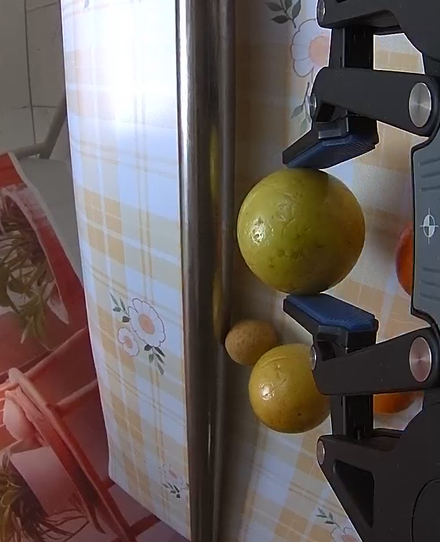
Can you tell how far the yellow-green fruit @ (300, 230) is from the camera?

13 cm

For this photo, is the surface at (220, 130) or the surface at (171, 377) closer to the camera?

the surface at (220, 130)

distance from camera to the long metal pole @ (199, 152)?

19 cm

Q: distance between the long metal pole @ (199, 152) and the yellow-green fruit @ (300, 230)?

9 cm

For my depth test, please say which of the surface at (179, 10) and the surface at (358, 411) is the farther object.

the surface at (179, 10)

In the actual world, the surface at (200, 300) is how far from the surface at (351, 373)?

15 cm

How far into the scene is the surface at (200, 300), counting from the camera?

23 cm

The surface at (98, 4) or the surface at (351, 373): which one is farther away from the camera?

the surface at (98, 4)

